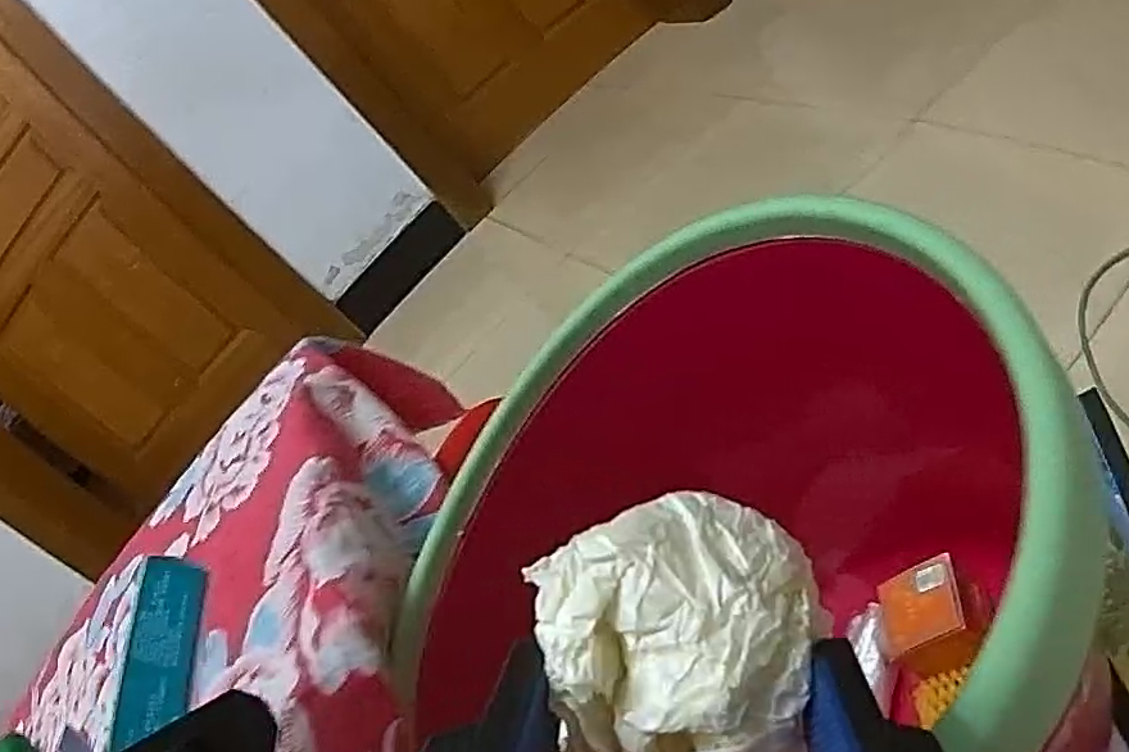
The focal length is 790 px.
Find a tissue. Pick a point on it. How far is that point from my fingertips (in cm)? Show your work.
Where the fingertips would meet: pixel (680, 679), depth ~ 12.9 cm
Tissue: pixel (674, 615), depth ~ 12.0 cm
Ahead = object depth - fingertip depth = 12.0 - 12.9 = -0.9 cm
Right of the fingertips ~ -0.1 cm
Down from the fingertips ~ -1.3 cm
Distance = sqrt(ahead**2 + right**2 + down**2) = sqrt((-0.9)**2 + (-0.1)**2 + (-1.3)**2) = 1.6 cm
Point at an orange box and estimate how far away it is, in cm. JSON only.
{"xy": [930, 621], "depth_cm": 36.2}
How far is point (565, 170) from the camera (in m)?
1.771
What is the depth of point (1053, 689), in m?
0.144
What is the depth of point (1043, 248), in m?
0.884
